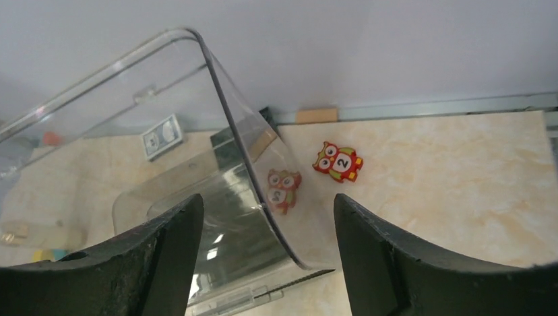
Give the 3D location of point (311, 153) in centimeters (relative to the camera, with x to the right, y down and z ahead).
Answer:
(5.4, -0.8, 50.0)

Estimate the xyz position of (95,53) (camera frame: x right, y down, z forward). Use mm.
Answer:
(-283, -161, 442)

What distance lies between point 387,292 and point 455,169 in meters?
0.408

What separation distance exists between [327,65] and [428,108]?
0.602 feet

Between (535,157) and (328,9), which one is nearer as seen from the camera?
(328,9)

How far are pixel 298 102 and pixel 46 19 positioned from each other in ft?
1.254

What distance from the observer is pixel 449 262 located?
0.223ft

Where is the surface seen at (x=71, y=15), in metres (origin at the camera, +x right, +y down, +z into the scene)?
(-0.270, -0.184, 0.372)

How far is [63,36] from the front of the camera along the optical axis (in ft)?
1.351

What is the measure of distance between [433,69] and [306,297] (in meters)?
0.372

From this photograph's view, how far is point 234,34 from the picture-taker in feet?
1.244

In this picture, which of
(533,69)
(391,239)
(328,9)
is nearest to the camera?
(391,239)

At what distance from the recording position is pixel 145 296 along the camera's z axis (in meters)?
0.081

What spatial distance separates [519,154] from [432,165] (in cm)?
11.0

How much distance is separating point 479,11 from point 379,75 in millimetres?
140

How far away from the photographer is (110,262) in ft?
0.216

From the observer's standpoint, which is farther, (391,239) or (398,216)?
(398,216)

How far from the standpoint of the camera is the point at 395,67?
1.340 ft

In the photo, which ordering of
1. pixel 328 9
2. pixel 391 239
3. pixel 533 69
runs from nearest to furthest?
pixel 391 239
pixel 328 9
pixel 533 69

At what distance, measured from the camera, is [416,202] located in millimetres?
422

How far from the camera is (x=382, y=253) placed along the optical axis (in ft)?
0.275

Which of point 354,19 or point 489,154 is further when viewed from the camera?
point 489,154

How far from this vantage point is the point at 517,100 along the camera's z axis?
0.437 metres
